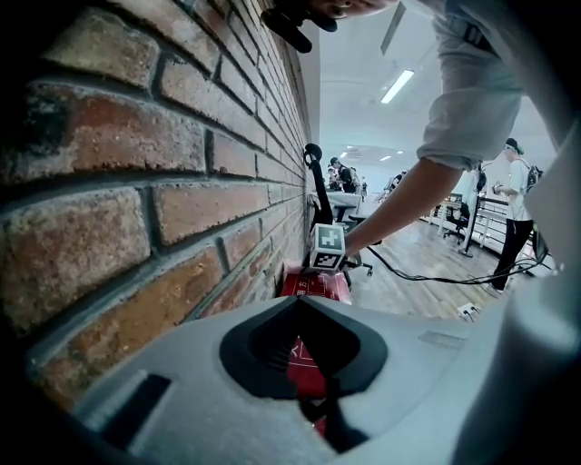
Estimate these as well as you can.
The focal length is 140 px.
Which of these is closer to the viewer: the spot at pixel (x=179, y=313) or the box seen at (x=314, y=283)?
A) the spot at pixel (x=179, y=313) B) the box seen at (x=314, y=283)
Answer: A
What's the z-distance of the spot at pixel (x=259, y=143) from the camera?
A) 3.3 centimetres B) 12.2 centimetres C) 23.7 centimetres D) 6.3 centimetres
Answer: C
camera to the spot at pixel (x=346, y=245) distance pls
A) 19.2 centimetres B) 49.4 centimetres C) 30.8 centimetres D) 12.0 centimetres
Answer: C
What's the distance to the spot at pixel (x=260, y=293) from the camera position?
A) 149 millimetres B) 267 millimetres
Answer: B
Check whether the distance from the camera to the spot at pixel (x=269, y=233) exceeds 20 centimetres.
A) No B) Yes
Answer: B
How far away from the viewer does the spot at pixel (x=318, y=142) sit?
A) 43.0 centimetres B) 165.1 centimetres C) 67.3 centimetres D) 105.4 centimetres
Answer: B
